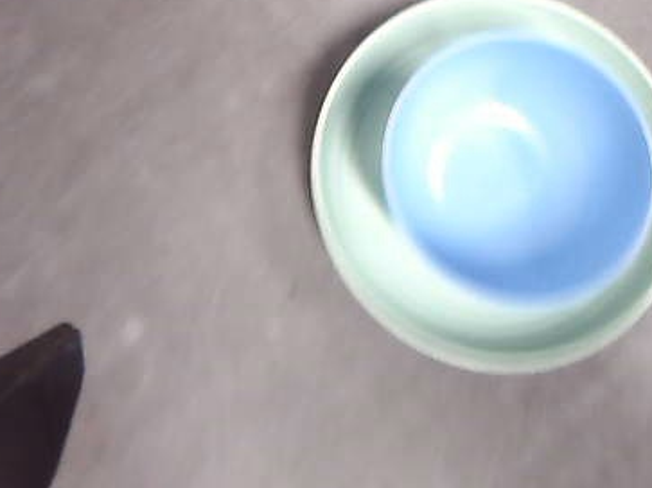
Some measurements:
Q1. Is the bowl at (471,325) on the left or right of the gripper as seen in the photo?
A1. right

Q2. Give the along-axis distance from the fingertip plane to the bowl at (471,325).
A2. about 25.1 cm

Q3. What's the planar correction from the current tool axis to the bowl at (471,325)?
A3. right by 4.2 cm; down by 16.0 cm

